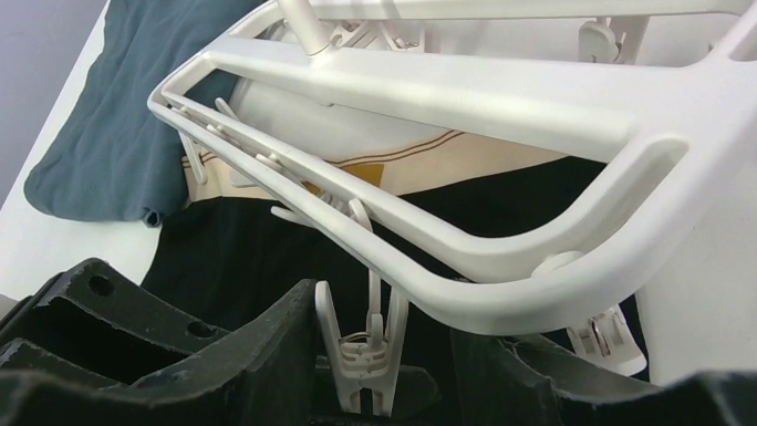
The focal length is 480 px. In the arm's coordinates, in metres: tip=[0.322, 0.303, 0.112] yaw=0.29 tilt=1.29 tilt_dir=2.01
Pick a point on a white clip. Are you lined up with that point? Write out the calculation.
White clip: pixel (364, 353)
Going straight down, the gripper lands at: (476, 333)
Error right in the image ≈ -0.006 m
Error up in the image ≈ -0.020 m
Image right, in the arm's axes = (cos(yaw), sin(yaw)) = (cos(0.29), sin(0.29)) = (0.958, 0.286)
Image up, in the arm's axes = (-sin(yaw), cos(yaw)) = (-0.286, 0.958)
Move = error right × image right + error up × image up = -0.006 × (0.958, 0.286) + (-0.020) × (-0.286, 0.958) = (0.000, -0.021) m
Goal = tip + move = (0.322, 0.303) + (0.000, -0.021) = (0.322, 0.282) m
Length of the move = √(0.000² + (-0.021)²) = 0.021 m
Lined up (within 0.02 m)? 0.021 ≥ 0.02, so no
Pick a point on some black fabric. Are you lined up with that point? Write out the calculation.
Black fabric: pixel (235, 256)
Going straight down, the gripper lands at: (476, 333)
Error right in the image ≈ -0.158 m
Error up in the image ≈ 0.061 m
Image right, in the arm's axes = (cos(yaw), sin(yaw)) = (cos(0.29), sin(0.29)) = (0.958, 0.286)
Image up, in the arm's axes = (-sin(yaw), cos(yaw)) = (-0.286, 0.958)
Move = error right × image right + error up × image up = -0.158 × (0.958, 0.286) + 0.061 × (-0.286, 0.958) = (-0.169, 0.013) m
Goal = tip + move = (0.322, 0.303) + (-0.169, 0.013) = (0.153, 0.316) m
Length of the move = √((-0.169)² + 0.013²) = 0.169 m
Lined up (within 0.02 m)? 0.169 ≥ 0.02, so no
